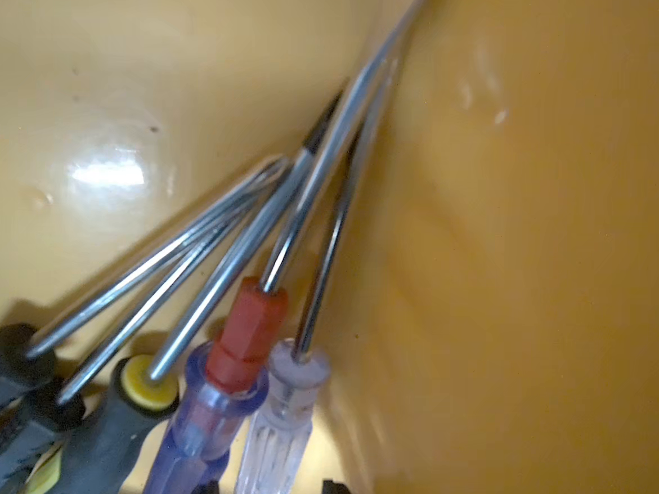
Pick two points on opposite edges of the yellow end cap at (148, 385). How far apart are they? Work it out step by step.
Actual span: about 1.5 cm
Endpoints: (126, 363), (169, 405)
Span in pixels = sqrt((169 - 126)^2 + (405 - 363)^2) = 60 px
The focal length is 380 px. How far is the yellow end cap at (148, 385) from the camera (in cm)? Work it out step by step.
Distance from the camera = focal length * actual span / span in pixels = 380 * 1.5 / 60 = 9.5 cm
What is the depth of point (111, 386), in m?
0.094
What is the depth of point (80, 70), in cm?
7.3
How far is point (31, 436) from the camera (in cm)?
9.7
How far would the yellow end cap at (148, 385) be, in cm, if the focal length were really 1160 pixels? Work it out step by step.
Distance from the camera = focal length * actual span / span in pixels = 1160 * 1.5 / 60 = 29.0 cm
